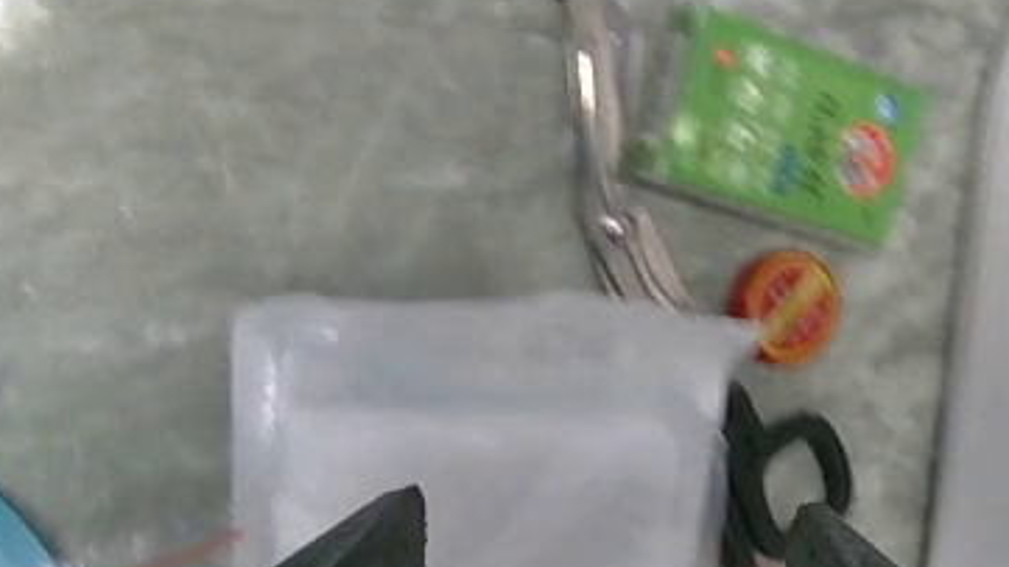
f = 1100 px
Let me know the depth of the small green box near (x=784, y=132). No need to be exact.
It's 0.22 meters away.
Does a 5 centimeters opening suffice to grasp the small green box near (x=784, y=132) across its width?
Yes.
